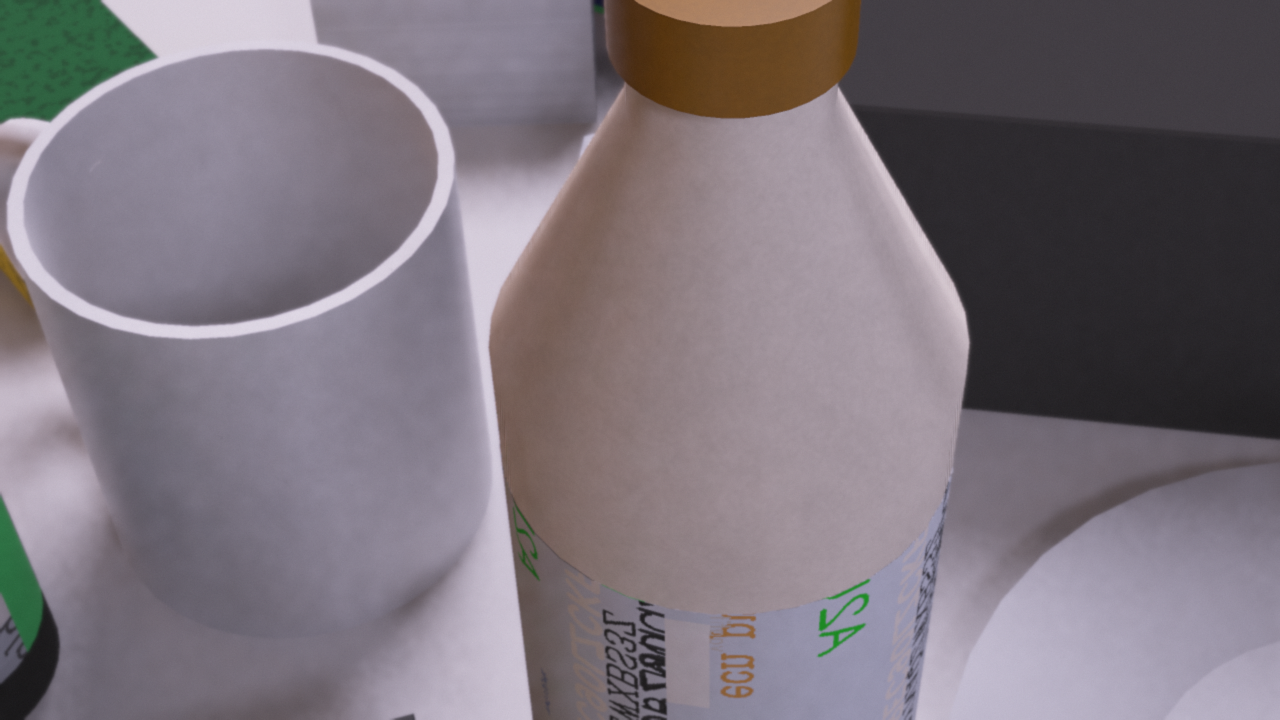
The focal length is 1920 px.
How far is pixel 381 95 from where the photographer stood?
0.394 meters

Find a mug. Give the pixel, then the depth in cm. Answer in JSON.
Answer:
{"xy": [289, 412], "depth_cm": 35.8}

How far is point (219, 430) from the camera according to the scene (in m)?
0.359

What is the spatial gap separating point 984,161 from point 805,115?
0.574ft

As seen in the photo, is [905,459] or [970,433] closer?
[905,459]

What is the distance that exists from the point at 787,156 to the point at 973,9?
7.64 inches

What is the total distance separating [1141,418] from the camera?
440 mm

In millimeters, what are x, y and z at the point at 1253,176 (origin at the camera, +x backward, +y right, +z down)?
(-384, 123, -37)

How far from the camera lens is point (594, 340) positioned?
0.793 feet

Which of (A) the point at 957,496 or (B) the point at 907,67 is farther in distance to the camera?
(A) the point at 957,496

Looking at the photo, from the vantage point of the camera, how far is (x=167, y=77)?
39.6 centimetres

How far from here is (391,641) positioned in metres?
0.408

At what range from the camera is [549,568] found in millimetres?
271

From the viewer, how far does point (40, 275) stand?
0.353m

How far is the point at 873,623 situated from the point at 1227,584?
157 mm

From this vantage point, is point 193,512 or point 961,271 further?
point 961,271

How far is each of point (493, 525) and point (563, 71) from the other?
0.139m

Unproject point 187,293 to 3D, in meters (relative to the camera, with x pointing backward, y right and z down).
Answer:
(-0.436, -0.103, -0.015)
